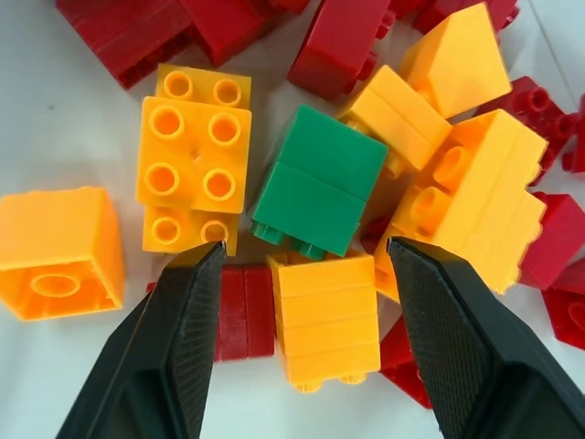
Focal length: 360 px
What's the distance between the spot at <92, 40> and the spot at <456, 160> in cm? Number only. -> 11.6
Do you see a green block anywhere? -> yes
Is the spot at <170, 29> out past 5 cm from the camera? -> yes
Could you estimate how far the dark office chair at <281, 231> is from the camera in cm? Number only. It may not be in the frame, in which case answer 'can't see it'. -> can't see it
